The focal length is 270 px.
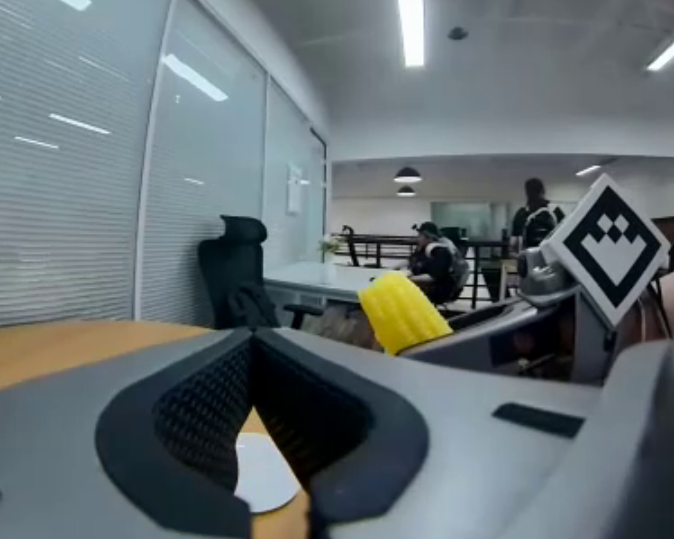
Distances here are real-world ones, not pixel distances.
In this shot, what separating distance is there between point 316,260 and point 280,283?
1745 mm

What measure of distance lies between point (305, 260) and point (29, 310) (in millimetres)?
2614

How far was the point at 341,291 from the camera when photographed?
5.468 feet

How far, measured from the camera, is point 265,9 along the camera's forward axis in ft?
5.235

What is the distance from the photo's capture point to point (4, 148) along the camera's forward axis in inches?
13.00

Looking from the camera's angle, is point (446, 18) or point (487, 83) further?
point (487, 83)

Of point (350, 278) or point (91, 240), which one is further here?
point (350, 278)

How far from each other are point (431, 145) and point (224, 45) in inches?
119.97

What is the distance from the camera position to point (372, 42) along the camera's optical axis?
267.4 centimetres

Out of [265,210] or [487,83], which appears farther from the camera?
[487,83]

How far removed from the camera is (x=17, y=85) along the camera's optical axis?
0.295 meters

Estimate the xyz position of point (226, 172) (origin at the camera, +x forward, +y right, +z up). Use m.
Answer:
(1.410, -0.629, 0.556)

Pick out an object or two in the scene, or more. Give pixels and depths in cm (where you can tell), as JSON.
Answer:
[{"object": "plate", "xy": [265, 473]}, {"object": "cob", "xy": [404, 310], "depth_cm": 20.7}]

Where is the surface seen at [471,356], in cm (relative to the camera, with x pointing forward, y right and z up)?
(16.2, 7.8, -5.1)

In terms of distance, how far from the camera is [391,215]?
510.0 centimetres

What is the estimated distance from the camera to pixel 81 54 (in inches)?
17.72

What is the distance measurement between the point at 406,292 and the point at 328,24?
3515mm

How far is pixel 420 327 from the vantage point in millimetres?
203
